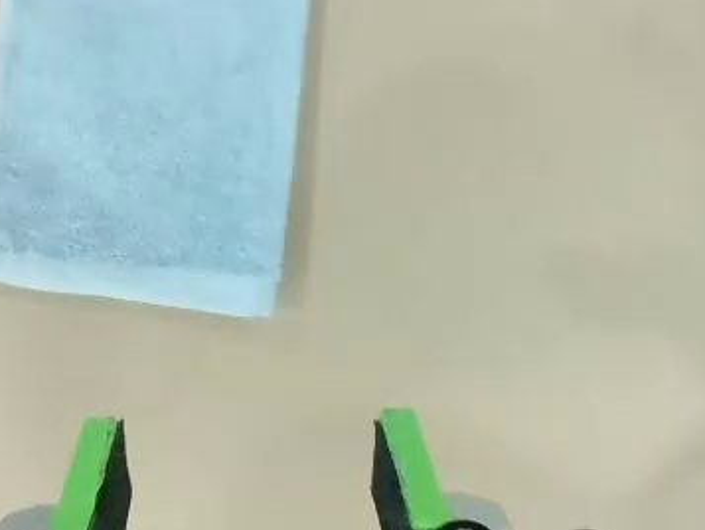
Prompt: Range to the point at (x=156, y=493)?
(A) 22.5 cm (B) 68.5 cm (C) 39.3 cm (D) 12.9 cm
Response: (C) 39.3 cm

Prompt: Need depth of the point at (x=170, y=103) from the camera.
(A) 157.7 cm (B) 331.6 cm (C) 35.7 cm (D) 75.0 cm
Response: (C) 35.7 cm

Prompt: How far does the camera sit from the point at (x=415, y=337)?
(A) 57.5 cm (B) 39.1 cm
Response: (B) 39.1 cm

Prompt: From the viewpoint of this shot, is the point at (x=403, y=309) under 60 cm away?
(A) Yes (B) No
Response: (A) Yes

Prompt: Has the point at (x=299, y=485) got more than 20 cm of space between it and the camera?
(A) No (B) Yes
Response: (B) Yes

